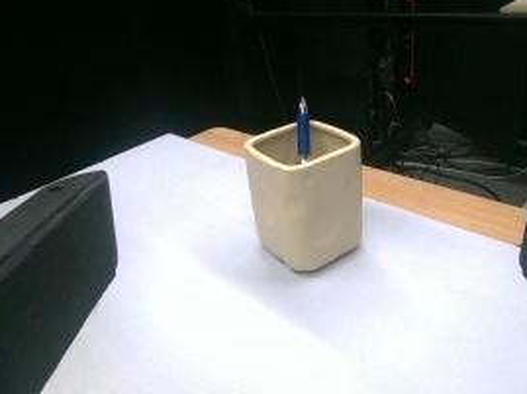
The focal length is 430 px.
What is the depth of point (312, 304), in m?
0.34
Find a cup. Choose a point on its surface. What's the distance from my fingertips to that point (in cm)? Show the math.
Where the fingertips would meet: pixel (303, 183), depth ≈ 11.2 cm
Cup: pixel (306, 195), depth ≈ 33.3 cm
Ahead = object depth - fingertip depth = 33.3 - 11.2 = 22.1 cm
Right of the fingertips ≈ 2.0 cm
Down from the fingertips ≈ 2.2 cm
Total distance = √(ahead² + right² + down²) = √(22.1² + 2.0² + 2.2²) = 22.3 cm
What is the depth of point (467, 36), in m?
1.76
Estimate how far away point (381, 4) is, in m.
2.02
